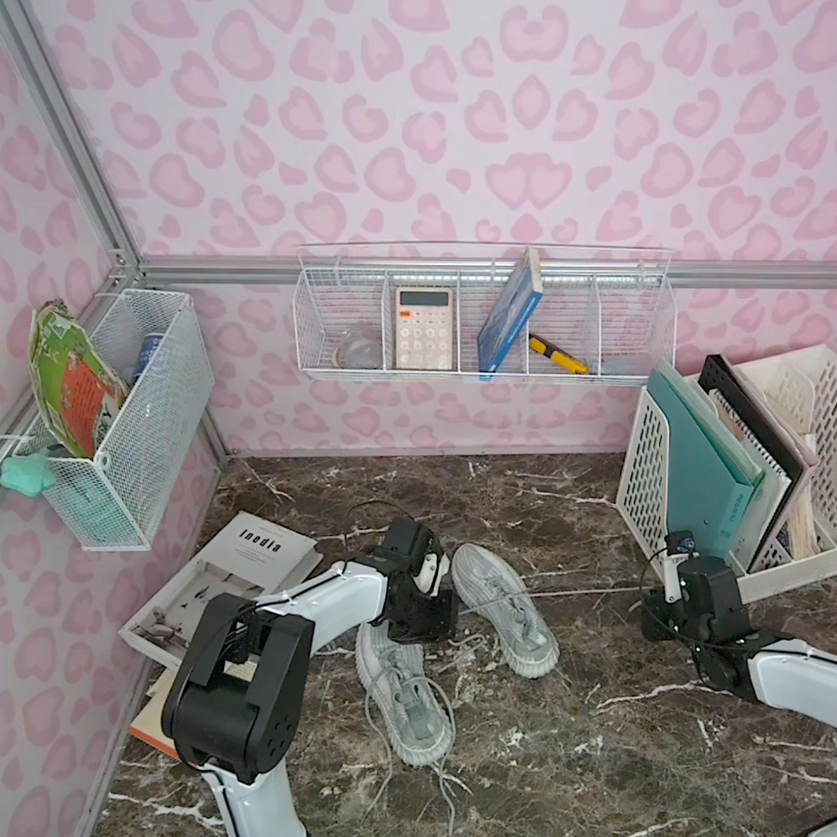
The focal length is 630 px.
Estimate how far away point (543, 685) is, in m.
0.928
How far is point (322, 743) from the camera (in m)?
0.879
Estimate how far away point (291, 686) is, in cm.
50.9
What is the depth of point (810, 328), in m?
1.069
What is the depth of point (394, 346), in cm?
97.3
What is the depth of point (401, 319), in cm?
96.7
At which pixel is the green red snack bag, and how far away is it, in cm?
(76, 389), 76.6 cm
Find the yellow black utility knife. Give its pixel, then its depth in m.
(564, 358), 0.991 m
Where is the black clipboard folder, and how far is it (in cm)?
(718, 375), 91.0 cm
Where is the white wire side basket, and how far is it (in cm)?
(119, 499), 74.5 cm
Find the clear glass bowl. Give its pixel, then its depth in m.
(357, 354), 0.958 m
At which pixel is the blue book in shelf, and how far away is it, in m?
(512, 310), 0.903 m
